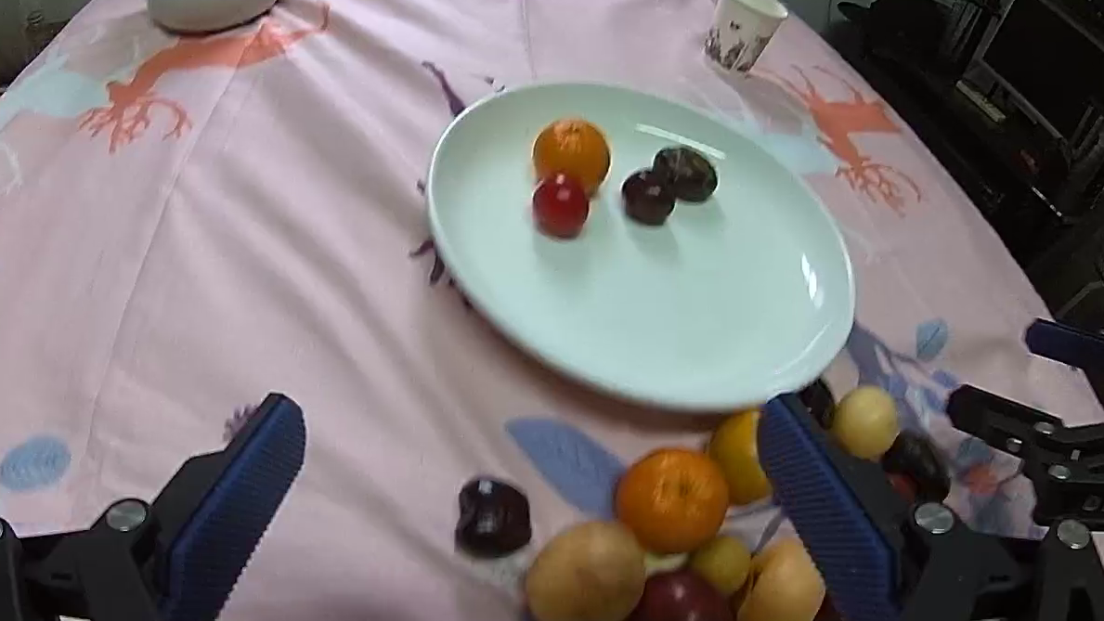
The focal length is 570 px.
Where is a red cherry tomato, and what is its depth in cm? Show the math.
Position in the image: (562, 205)
Edge pixels: (560, 173), (560, 238)
Size in the image = 238 - 173 = 65 px
Actual size ≈ 3.5 cm
Depth = focal length · actual size / size in the image = 570 · 3.5 / 65 = 30.7 cm
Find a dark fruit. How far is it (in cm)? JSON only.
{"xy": [494, 523], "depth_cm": 18.7}
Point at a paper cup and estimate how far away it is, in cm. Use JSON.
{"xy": [747, 17], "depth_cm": 48.2}
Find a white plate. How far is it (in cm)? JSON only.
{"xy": [726, 305], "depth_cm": 30.6}
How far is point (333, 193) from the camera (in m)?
0.319
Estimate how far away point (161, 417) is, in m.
0.201
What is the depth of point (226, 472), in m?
0.079
